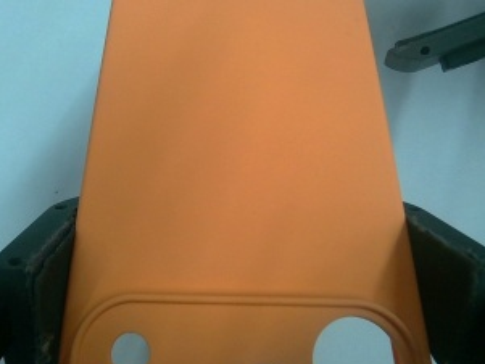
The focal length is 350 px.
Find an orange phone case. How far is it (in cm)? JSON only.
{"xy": [240, 245], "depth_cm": 7.1}
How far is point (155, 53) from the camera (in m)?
0.09
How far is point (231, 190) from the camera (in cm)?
7.6
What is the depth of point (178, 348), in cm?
6.4
